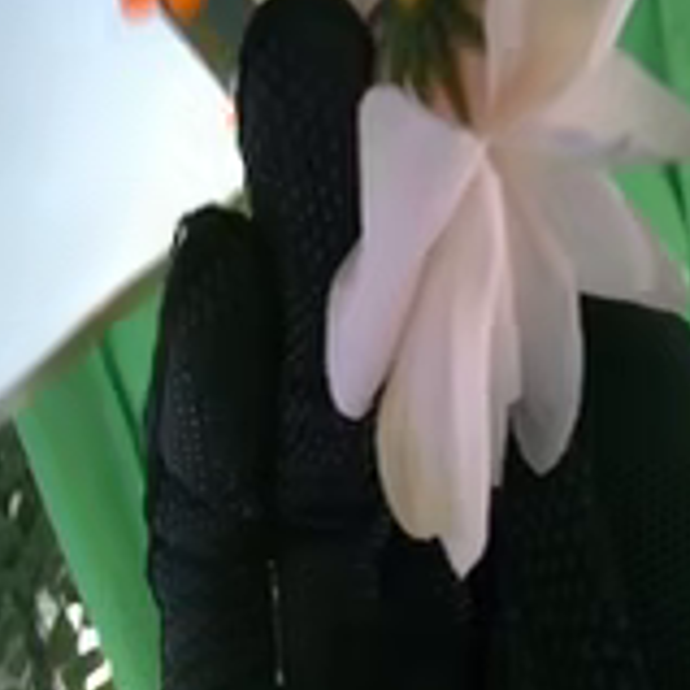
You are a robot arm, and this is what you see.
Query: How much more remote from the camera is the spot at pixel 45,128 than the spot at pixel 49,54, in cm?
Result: 2.4
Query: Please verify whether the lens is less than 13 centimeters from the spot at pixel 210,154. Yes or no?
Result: no
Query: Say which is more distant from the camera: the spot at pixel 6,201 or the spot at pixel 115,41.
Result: spot at pixel 6,201
